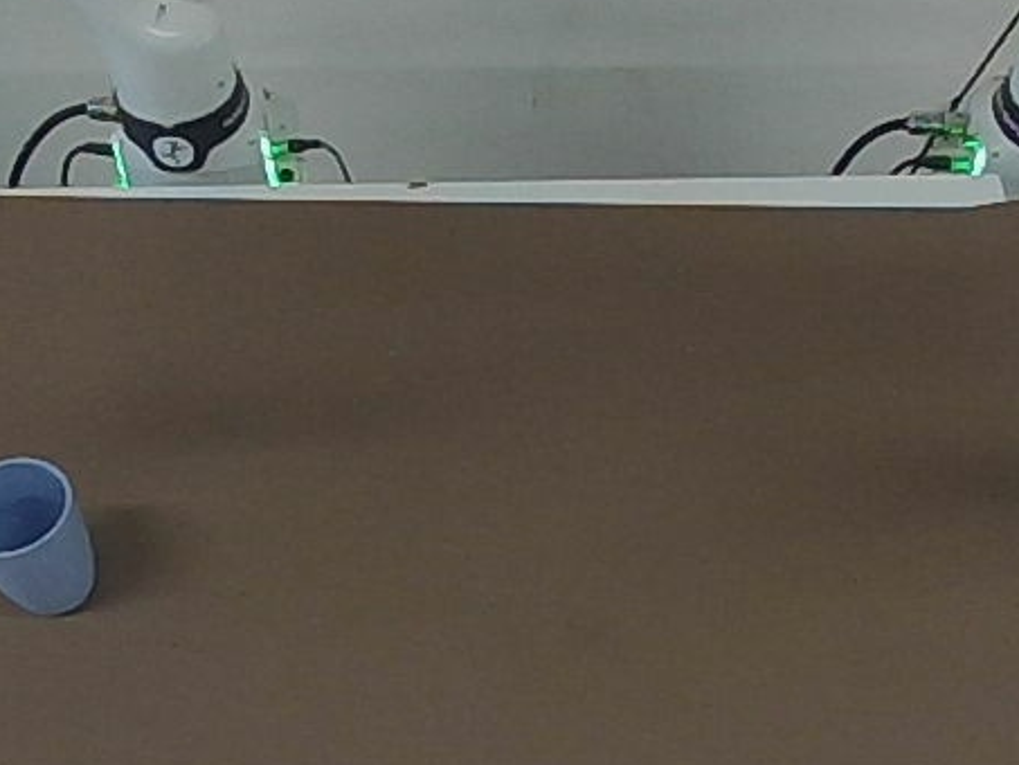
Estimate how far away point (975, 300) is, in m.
1.182
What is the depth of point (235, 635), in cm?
98.6
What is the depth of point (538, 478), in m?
1.070
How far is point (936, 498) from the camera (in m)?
1.068
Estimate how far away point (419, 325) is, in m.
1.159
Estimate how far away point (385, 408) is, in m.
1.104
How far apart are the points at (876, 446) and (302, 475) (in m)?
0.449
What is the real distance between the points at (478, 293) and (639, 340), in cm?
14.6
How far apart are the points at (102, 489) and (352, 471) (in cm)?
18.9
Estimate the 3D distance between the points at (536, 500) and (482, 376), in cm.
13.2
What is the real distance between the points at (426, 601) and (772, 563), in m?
0.257
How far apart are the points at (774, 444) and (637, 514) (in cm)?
12.9
